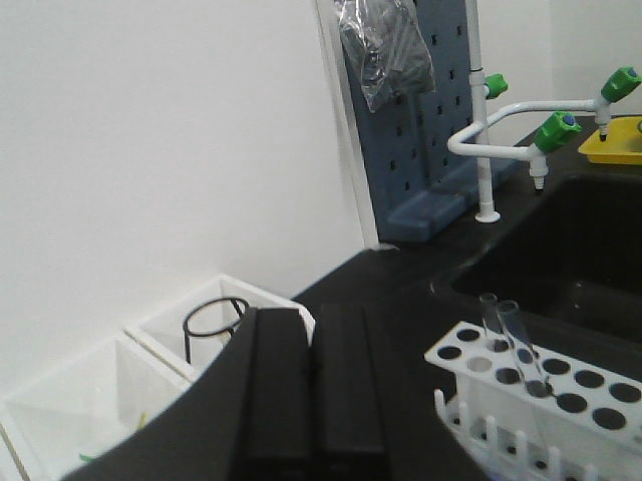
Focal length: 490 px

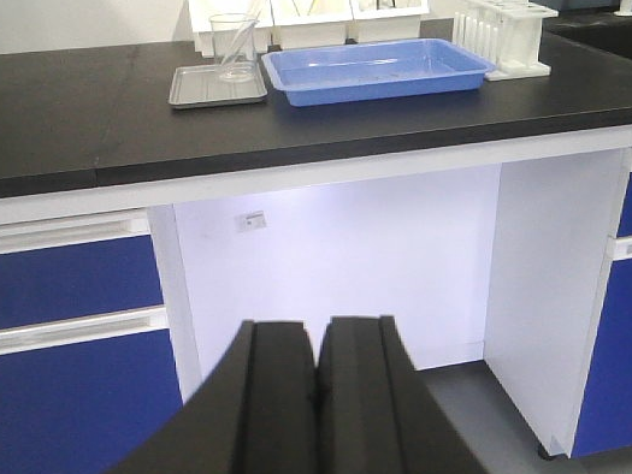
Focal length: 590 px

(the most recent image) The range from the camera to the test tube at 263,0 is 44.5 inches.
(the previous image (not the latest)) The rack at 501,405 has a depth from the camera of 17.5 inches.
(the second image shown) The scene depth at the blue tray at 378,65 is 40.4 inches.
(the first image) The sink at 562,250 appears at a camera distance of 41.8 inches.
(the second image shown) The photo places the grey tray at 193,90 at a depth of 36.7 inches.
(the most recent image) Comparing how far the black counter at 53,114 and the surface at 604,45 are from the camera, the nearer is the black counter at 53,114.
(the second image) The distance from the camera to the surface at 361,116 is 31.2 inches.
